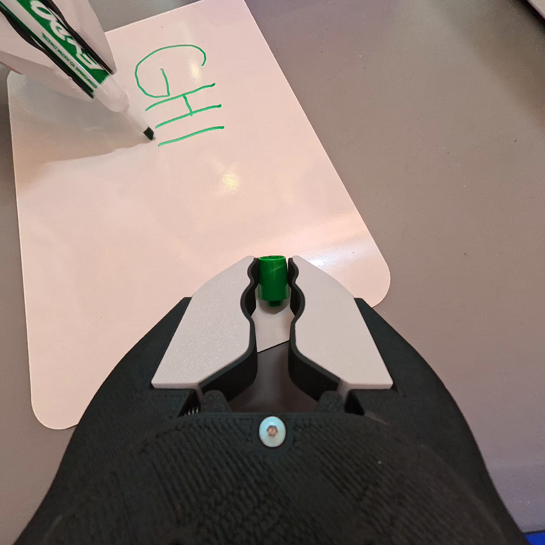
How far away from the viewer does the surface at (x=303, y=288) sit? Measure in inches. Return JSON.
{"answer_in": 3.9}
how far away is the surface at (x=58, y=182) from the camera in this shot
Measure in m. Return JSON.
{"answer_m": 0.178}
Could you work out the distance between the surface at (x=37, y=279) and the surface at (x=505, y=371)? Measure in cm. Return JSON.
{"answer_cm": 29.8}
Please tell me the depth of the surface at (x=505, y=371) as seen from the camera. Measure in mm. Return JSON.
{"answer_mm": 127}
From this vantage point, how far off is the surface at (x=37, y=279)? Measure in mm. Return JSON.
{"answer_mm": 158}
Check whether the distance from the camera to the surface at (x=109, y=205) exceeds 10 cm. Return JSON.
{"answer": true}
